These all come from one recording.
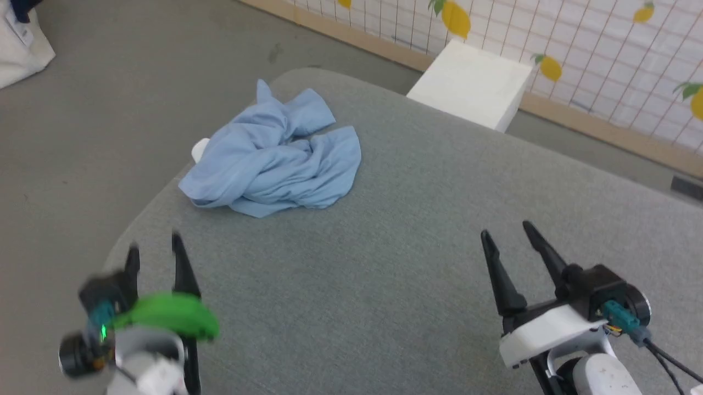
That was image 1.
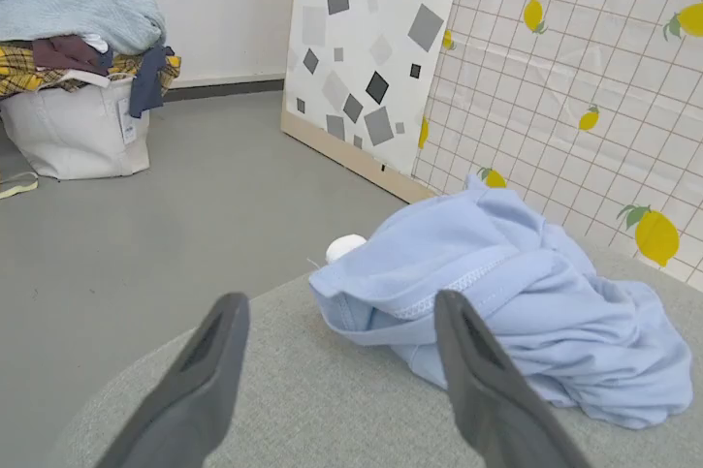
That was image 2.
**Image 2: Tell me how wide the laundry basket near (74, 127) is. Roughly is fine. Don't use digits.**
twenty-two centimetres

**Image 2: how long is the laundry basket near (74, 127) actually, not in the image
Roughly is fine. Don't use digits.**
thirty-two centimetres

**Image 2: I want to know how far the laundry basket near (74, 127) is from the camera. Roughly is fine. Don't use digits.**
one hundred thirteen centimetres

